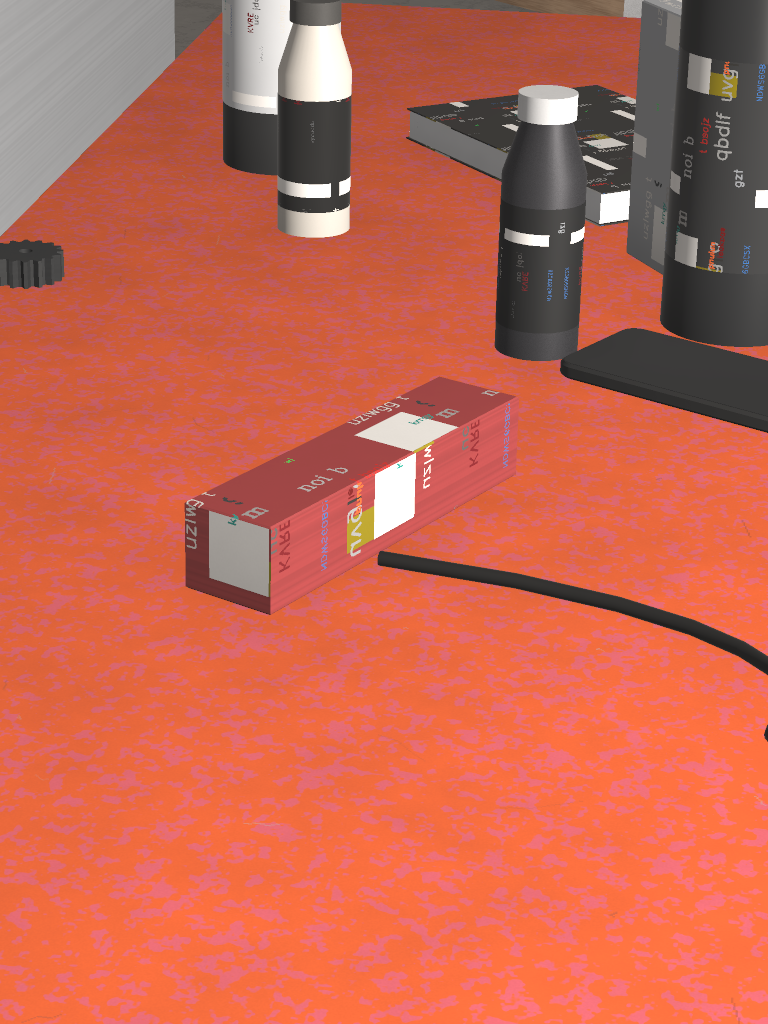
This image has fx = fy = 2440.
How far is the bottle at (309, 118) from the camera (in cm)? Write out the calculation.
Real size ≈ 4.2 cm
Edge pixels: (278, 118), (350, 119)
Size in pixels = sqrt((350 - 278)^2 + (119 - 118)^2) = 72 px
Distance from the camera = focal length * real size / size in pixels = 2440 * 4.2 / 72 = 142.3 cm
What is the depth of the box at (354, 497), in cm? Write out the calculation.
Real size ≈ 5.8 cm
Edge pixels: (323, 434), (381, 550)
Size in pixels = sqrt((381 - 323)^2 + (550 - 434)^2) = 130 px
Distance from the camera = focal length * real size / size in pixels = 2440 * 5.8 / 130 = 108.9 cm
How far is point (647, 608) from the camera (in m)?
0.974
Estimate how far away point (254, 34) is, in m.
1.534
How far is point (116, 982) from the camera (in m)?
0.740
